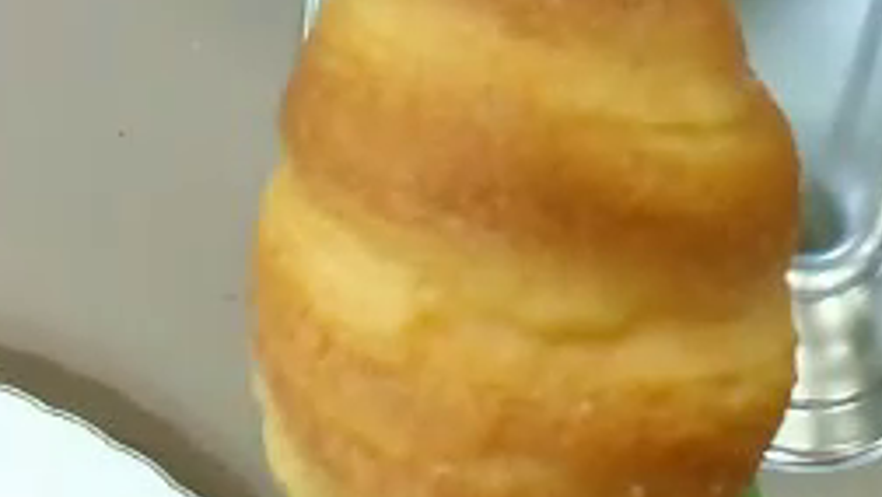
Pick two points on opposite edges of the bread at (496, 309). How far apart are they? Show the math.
True span ≈ 4.6 cm
Edge pixels: (257, 309), (789, 309)
Span in pixels = 789 - 257 = 532 px
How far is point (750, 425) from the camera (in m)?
0.105
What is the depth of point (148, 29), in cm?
27.7
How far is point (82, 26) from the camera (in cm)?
28.0
